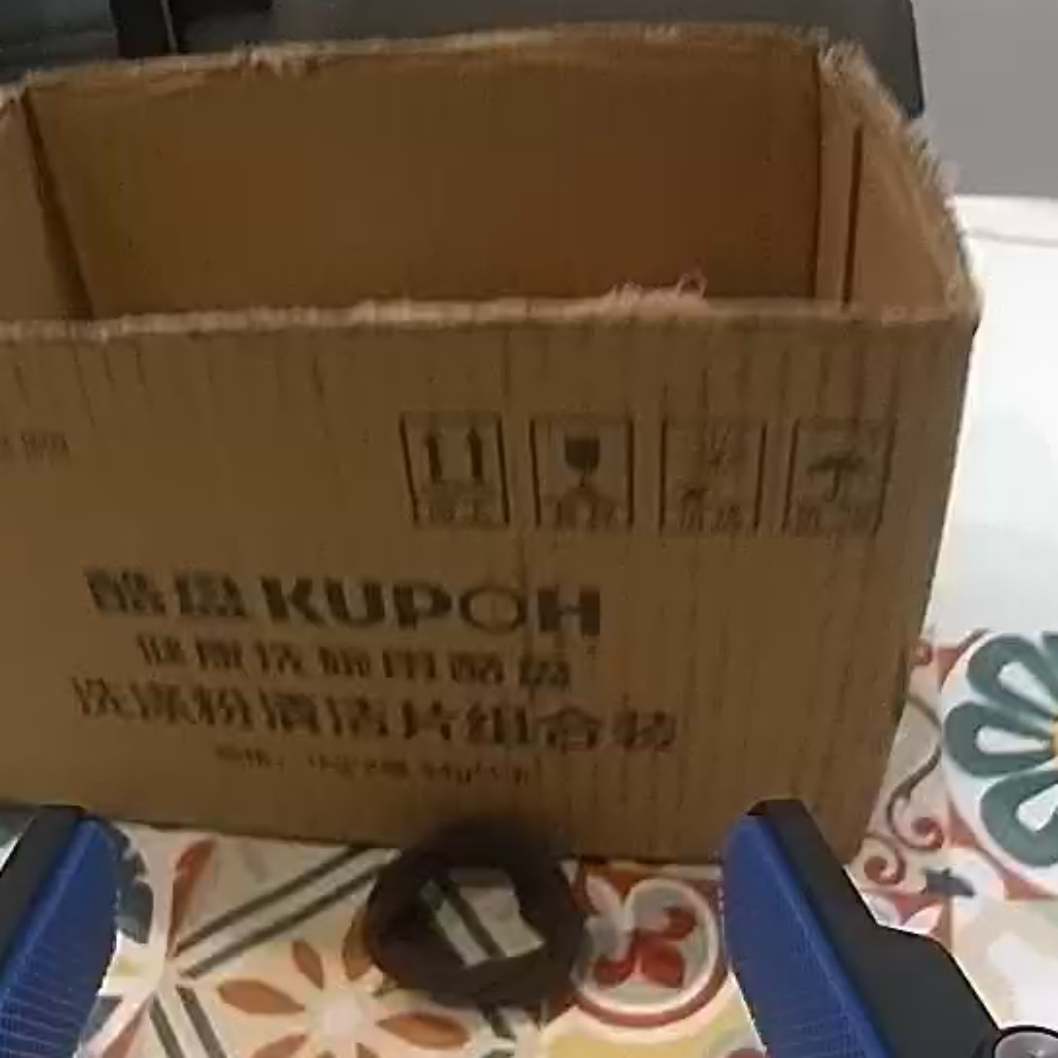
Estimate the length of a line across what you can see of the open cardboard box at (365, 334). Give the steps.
Actual size ≈ 20.7 cm
Edge pixels: (365, 41), (365, 845)
Apparent size = 845 - 41 = 804 px
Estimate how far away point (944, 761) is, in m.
0.285
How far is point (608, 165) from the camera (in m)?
0.311
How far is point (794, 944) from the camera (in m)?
0.097
